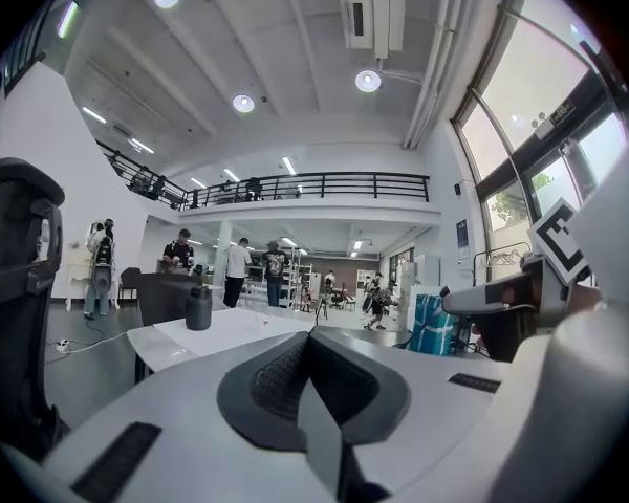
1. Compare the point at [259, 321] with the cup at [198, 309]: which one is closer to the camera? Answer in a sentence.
The cup at [198, 309] is closer.
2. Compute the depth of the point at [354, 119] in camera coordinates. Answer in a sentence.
I'd say 12.5 ft.
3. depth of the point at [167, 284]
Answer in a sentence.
The point at [167, 284] sits about 2.3 ft away.
